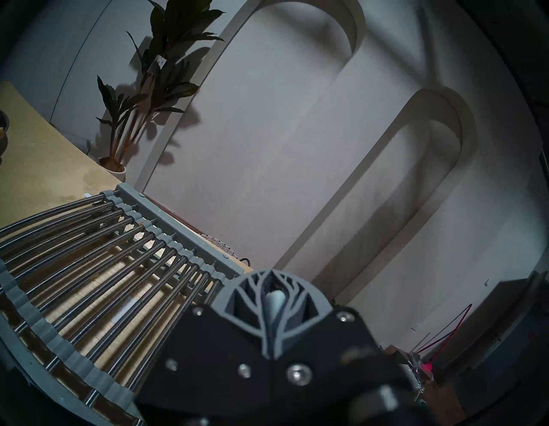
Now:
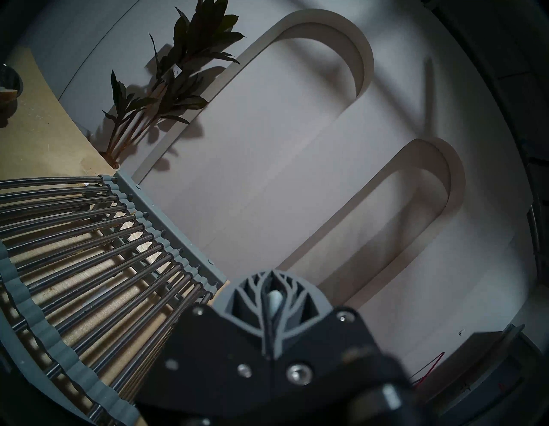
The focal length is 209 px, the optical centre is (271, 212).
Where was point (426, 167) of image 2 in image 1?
[435, 117]
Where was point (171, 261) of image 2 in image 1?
[187, 263]
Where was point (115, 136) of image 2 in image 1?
[114, 140]
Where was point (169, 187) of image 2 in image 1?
[178, 180]
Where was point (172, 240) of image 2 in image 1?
[185, 242]
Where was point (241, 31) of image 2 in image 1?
[219, 7]
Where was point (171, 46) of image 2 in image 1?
[150, 37]
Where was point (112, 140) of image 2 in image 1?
[113, 144]
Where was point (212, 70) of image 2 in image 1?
[196, 52]
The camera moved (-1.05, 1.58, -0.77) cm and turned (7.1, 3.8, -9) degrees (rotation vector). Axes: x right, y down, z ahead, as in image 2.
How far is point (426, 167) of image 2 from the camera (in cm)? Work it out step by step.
Match in image 1: (435, 117)
Lens distortion: too large to triangulate
Estimated depth ~ 169.4 cm
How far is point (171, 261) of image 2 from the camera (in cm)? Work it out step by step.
Match in image 1: (187, 263)
Lens distortion: small
With the camera's turn undone = (187, 263) rotated by (-7.1, -3.8, 9) degrees = (157, 277)
Parallax in y = 277 - 261 = 16 px
Pixels from centre = 277 - 212 = 65 px
Depth = (focal length * move down - pixels from centre * move ahead) / parallax = (209 * 1.58 - 65 * (-0.77)) / 16 = (330.22 - (-50.05)) / 16 = 380.27 / 16 = 23.8 cm
